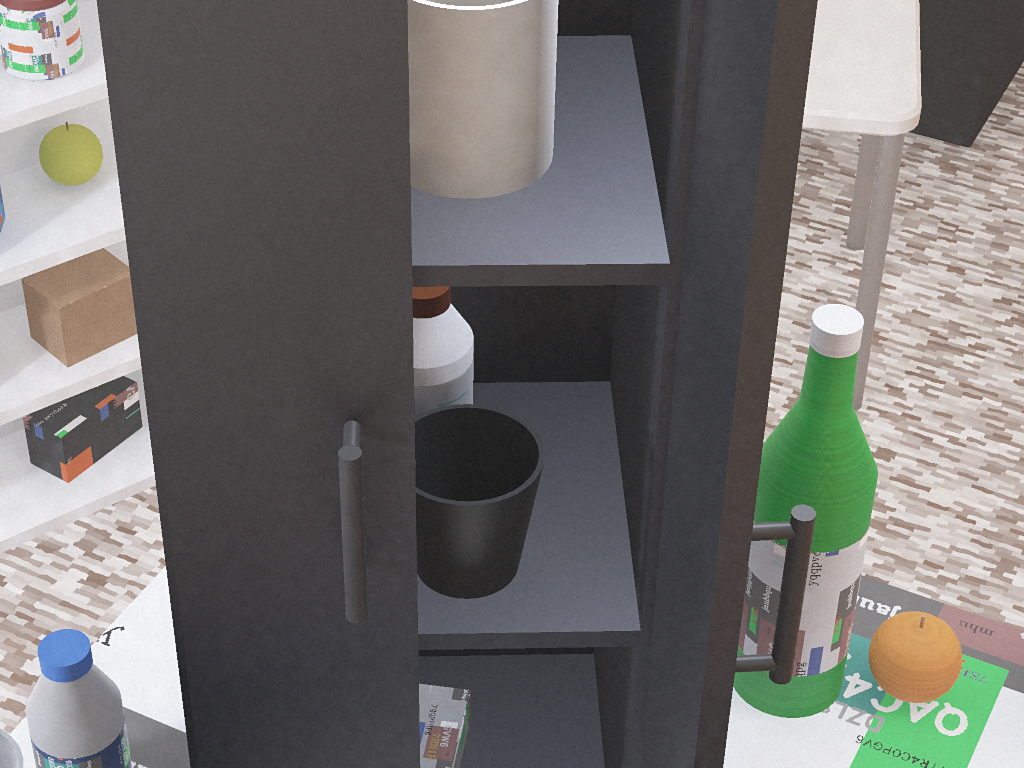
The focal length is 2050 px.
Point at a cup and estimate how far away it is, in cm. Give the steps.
Location: (473, 470)
Edges: (480, 405), (480, 597)
Size in the image = 597 - 405 = 192 px
Real size ≈ 10.2 cm
Depth = focal length · real size / size in the image = 2050 · 10.2 / 192 = 108.9 cm
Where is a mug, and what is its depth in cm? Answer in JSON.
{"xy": [481, 94], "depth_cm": 92.6}
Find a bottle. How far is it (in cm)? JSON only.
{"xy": [841, 495], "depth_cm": 123.5}
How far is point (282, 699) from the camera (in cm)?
107.0
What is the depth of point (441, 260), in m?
0.92
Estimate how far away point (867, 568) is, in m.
2.51
